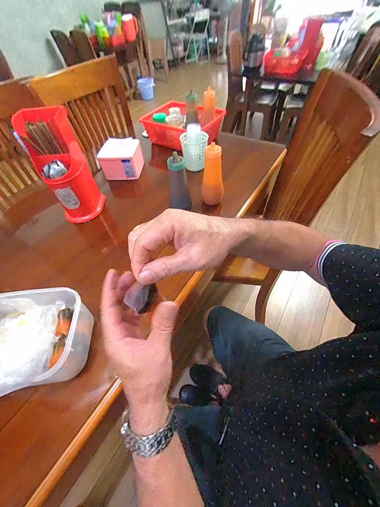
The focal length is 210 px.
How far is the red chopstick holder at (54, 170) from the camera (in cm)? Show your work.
Edge pixels: (34, 107), (85, 222)
Real size ≈ 35.9 cm
Size in the image = √((85 - 34)² + (222 - 107)²) = 126 px
Depth = focal length · real size / size in the image = 210 · 35.9 / 126 = 59.8 cm
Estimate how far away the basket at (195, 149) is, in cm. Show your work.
Edge pixels: (200, 131), (200, 171)
Real size ≈ 14.7 cm
Size in the image = 171 - 131 = 40 px
Depth = focal length · real size / size in the image = 210 · 14.7 / 40 = 77.2 cm
